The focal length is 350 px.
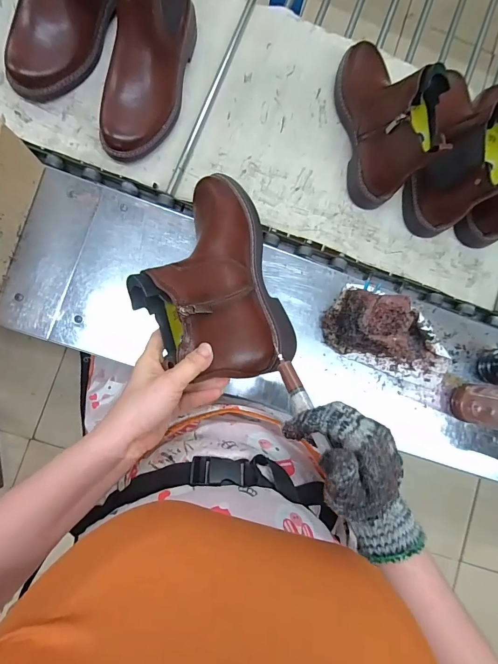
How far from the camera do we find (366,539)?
0.314 m

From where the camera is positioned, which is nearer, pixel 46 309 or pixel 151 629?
pixel 151 629

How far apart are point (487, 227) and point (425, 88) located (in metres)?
0.234

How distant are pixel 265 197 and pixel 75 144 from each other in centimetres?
29.5

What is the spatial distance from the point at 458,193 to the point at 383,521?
0.442 m

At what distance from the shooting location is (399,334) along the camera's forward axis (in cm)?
44.1

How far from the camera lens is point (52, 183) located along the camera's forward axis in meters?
0.486

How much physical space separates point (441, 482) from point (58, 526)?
1.431m

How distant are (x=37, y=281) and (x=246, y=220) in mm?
300

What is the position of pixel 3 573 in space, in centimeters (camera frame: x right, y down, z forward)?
(-18.6, 18.3, 26.5)

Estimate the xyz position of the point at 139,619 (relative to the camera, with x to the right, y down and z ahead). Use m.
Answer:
(-0.053, 0.138, 0.168)

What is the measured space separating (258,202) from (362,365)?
0.982 feet

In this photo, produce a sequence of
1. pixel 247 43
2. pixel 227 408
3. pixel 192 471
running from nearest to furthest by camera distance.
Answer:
pixel 192 471
pixel 227 408
pixel 247 43

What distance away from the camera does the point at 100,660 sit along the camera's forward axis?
0.509 ft

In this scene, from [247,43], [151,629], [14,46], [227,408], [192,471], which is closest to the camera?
[151,629]

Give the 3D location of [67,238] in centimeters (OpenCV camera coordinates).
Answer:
(-25.4, -13.0, 48.9)

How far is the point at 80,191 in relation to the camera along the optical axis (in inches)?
19.28

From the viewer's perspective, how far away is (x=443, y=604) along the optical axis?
306 mm

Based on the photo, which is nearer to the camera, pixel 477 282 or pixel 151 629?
pixel 151 629

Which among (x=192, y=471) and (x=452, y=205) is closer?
(x=192, y=471)

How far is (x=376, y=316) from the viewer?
45.7 cm

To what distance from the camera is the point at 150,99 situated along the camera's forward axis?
503 millimetres

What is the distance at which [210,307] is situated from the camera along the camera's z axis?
0.351m
